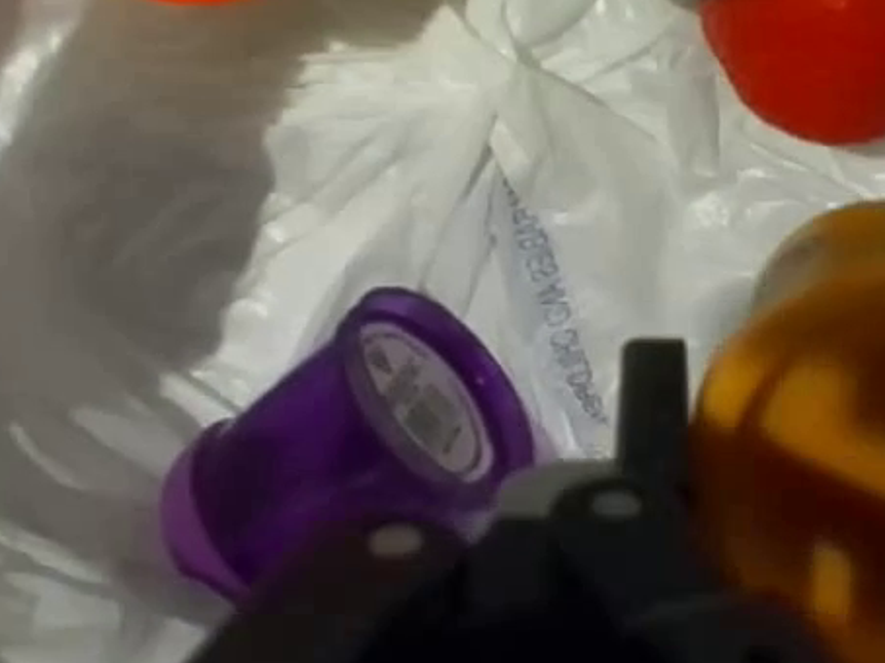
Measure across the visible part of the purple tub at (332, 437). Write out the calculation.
True size ~ 6.8 cm
Edges: (209, 589), (490, 351)
Apparent size = sqrt((490 - 209)**2 + (589 - 351)**2) = 368 px
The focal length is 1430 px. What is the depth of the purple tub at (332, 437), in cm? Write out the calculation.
Distance = focal length * true size / apparent size = 1430 * 6.8 / 368 = 26.4 cm
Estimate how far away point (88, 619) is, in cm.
23.3
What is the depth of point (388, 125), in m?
0.270
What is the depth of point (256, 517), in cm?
26.0
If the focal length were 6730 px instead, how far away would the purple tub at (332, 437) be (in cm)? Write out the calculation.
Distance = focal length * true size / apparent size = 6730 * 6.8 / 368 = 124.4 cm
